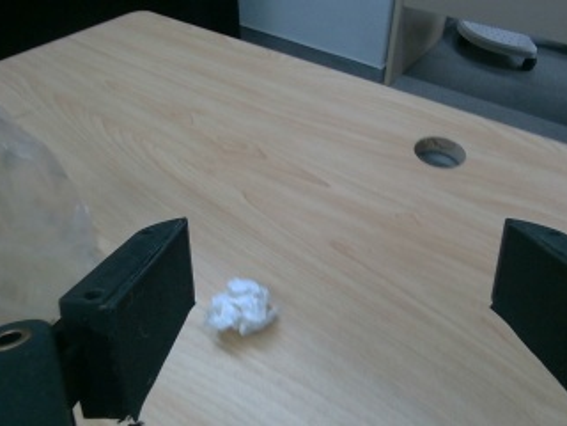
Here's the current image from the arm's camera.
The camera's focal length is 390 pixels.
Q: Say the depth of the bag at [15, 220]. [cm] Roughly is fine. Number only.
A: 21
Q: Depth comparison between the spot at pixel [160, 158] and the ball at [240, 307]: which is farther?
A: spot at pixel [160, 158]
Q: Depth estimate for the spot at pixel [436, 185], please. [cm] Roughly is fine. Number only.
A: 33
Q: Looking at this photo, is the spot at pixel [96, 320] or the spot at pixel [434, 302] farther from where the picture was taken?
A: spot at pixel [434, 302]
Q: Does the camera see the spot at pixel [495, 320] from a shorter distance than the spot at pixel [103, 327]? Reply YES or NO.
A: NO
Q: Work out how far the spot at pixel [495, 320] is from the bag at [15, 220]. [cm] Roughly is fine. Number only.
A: 29
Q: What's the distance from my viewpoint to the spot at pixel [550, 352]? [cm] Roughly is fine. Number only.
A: 8
